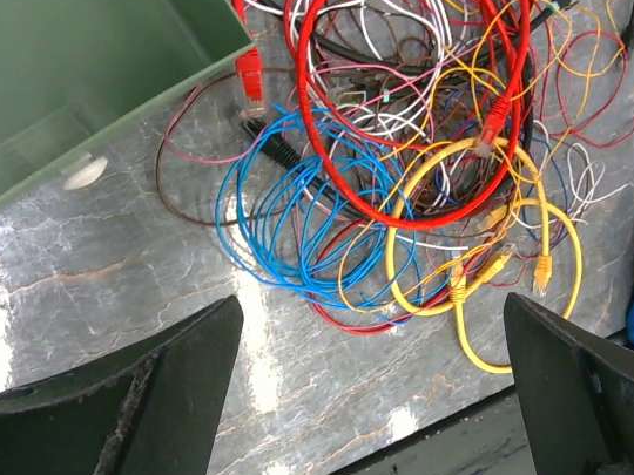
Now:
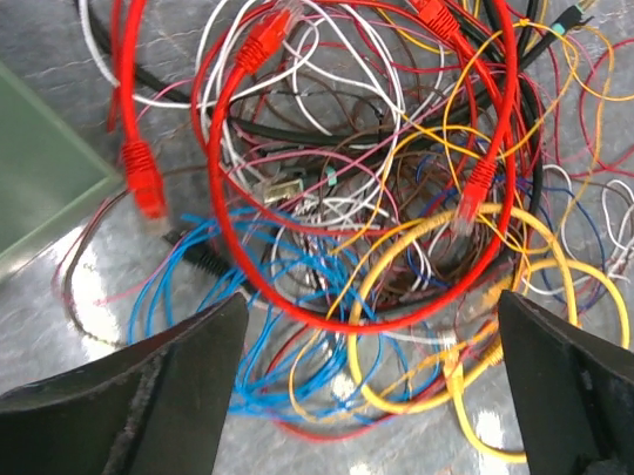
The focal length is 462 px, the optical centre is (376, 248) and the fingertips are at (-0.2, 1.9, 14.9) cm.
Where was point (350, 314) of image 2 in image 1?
[394, 212]
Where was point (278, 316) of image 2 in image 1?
[339, 206]
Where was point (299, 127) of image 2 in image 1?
[359, 51]
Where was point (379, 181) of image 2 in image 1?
[424, 102]
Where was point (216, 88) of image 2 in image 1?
[306, 1]
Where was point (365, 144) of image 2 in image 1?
[410, 73]
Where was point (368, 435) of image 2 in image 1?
[386, 334]
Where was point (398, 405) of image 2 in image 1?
[414, 306]
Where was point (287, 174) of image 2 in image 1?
[354, 84]
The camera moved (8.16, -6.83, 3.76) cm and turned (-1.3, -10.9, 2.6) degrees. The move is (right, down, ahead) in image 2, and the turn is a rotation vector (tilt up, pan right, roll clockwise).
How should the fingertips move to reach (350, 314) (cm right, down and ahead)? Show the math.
Match in image 1: (394, 212)
Lens distortion: small
With the camera's turn undone = (394, 212) rotated by (1.3, 10.9, -2.6) degrees = (482, 198)
Disparity in x = 482 - 350 = 132 px
Pixels from centre = 482 - 376 = 106 px
Depth = (focal length * move right - pixels from centre * move ahead) / disparity = (462 * 8.16 - 106 * 3.76) / 132 = (3769.92 - 398.56) / 132 = 3371.36 / 132 = 25.5 cm
Right of the camera = (x - centre x) * depth / focal length = (350 - 376) * 25.5 / 462 = -1.4 cm
Down from the camera = (y - centre y) * depth / focal length = (314 - 248) * 25.5 / 462 = 3.6 cm
From the fingertips = (right, down, depth) - fingertips = (-1.4, 3.6, 25.5) - (-0.2, 1.9, 14.9) = (-1.2, 1.7, 10.6) cm
Would the fingertips close on that exact spot? no
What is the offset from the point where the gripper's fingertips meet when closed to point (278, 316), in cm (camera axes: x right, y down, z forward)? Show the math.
Match in image 1: (339, 206)
Lens distortion: small
With the camera's turn undone = (339, 206) rotated by (1.3, 10.9, -2.6) degrees = (425, 195)
Disparity in x = 425 - 278 = 147 px
Pixels from centre = 425 - 376 = 49 px
Depth = (focal length * move right - pixels from centre * move ahead) / disparity = (462 * 8.16 - 49 * 3.76) / 147 = (3769.92 - 184.24) / 147 = 3585.68 / 147 = 24.4 cm
Right of the camera = (x - centre x) * depth / focal length = (278 - 376) * 24.4 / 462 = -5.2 cm
Down from the camera = (y - centre y) * depth / focal length = (316 - 248) * 24.4 / 462 = 3.6 cm
From the fingertips = (right, down, depth) - fingertips = (-5.2, 3.6, 24.4) - (-0.2, 1.9, 14.9) = (-5.0, 1.7, 9.5) cm
Would the fingertips close on that exact spot? no
